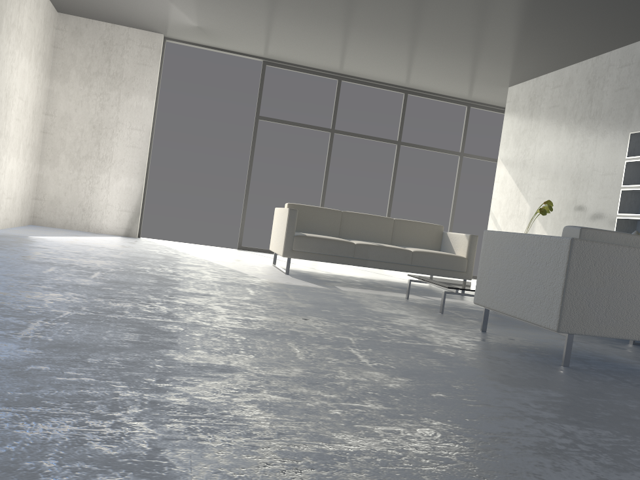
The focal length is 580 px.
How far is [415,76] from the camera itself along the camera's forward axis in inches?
289

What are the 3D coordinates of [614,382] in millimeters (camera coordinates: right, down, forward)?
(1266, 610, 2480)

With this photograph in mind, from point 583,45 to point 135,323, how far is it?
4.99m

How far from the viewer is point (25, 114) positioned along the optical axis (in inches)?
238

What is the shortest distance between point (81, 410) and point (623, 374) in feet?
7.85

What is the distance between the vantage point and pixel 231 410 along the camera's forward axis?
1.47 metres

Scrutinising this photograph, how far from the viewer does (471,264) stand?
18.4ft

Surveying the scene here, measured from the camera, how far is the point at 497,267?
126 inches

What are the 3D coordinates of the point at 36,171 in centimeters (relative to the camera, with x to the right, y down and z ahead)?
(-330, -80, 681)

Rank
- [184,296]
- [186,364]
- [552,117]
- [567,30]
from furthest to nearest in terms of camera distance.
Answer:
1. [552,117]
2. [567,30]
3. [184,296]
4. [186,364]

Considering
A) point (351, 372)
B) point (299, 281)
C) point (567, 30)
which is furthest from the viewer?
point (567, 30)

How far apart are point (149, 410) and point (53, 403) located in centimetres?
21

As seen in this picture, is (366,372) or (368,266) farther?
(368,266)

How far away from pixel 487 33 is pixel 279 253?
9.39ft

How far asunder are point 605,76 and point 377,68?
2.70 m

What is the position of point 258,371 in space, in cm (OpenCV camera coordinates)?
(-20, 42, 187)

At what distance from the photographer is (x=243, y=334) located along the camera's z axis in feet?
7.88

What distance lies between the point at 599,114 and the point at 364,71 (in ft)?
9.79

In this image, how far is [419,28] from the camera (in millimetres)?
5631

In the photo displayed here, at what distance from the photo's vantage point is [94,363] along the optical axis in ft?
5.59

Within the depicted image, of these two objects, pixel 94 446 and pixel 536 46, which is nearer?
pixel 94 446

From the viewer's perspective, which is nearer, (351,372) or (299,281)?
(351,372)

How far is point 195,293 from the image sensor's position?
3325mm
